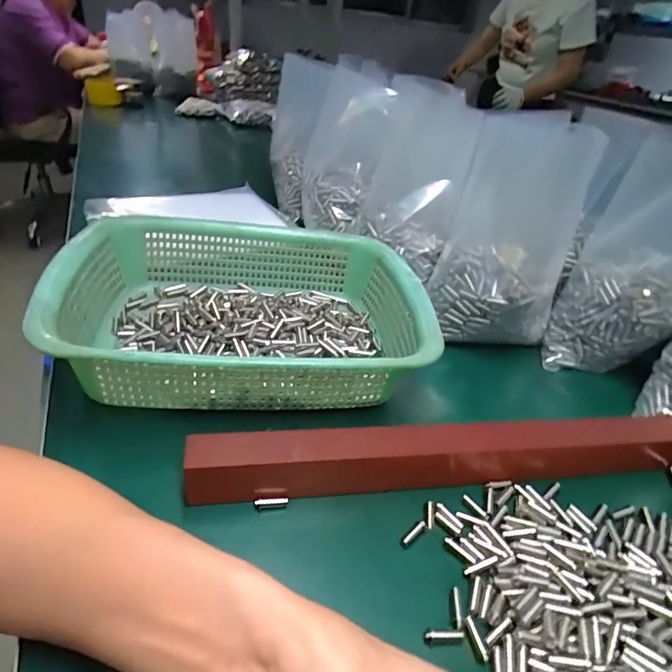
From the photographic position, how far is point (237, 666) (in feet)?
0.533

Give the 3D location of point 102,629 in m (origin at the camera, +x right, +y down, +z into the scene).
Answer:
(-0.096, 0.120, 0.180)

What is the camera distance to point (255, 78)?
1278mm

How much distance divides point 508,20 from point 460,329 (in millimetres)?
1636

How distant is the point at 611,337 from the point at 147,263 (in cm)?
46.7

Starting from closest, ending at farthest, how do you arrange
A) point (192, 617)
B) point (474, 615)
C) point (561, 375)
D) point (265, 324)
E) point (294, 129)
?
point (192, 617) < point (474, 615) < point (265, 324) < point (561, 375) < point (294, 129)

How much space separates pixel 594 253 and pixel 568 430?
0.230 m

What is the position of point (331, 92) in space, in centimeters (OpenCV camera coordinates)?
(-0.6, -33.1, 59.9)

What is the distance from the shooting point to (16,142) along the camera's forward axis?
1780mm

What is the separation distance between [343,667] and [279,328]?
0.266m

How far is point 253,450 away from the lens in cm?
27.4

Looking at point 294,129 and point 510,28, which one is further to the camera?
point 510,28

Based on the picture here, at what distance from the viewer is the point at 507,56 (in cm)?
162.5

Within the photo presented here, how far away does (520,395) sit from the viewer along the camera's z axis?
478 millimetres

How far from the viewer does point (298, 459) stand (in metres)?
0.273

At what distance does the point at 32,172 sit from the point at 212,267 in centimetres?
191.9

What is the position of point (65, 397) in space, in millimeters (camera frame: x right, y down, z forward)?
(-191, 43, 311)

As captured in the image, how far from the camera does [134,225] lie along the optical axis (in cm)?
42.6

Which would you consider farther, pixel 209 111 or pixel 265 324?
pixel 209 111

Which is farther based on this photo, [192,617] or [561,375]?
[561,375]

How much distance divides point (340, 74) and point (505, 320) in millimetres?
407

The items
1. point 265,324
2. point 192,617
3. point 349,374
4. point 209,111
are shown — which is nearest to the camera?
point 192,617

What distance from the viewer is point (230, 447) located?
27.3 cm
